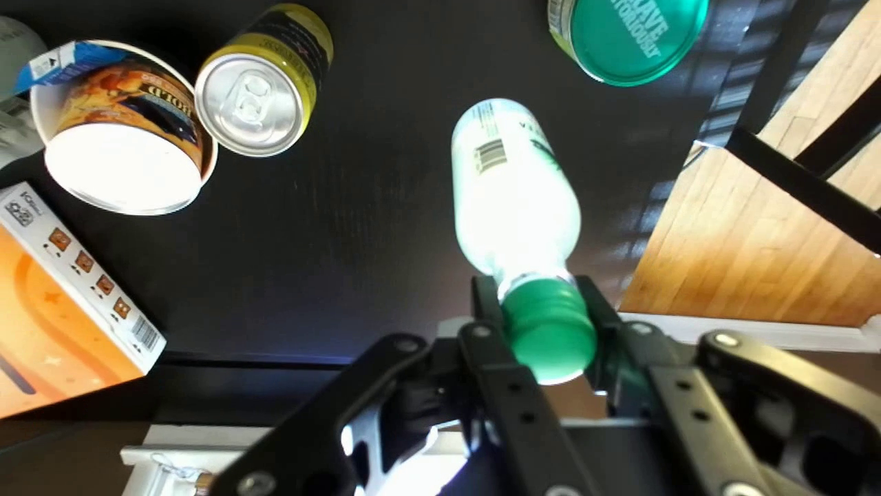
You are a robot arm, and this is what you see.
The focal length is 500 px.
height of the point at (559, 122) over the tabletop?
0 cm
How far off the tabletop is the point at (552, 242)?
27 cm
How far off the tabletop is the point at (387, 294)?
0 cm
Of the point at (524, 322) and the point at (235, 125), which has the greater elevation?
the point at (524, 322)
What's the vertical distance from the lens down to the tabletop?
41 cm
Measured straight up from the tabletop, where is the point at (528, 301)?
30 cm
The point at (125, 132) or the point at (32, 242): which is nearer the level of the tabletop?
the point at (32, 242)
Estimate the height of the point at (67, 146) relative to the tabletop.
10 cm
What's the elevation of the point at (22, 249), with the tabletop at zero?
5 cm
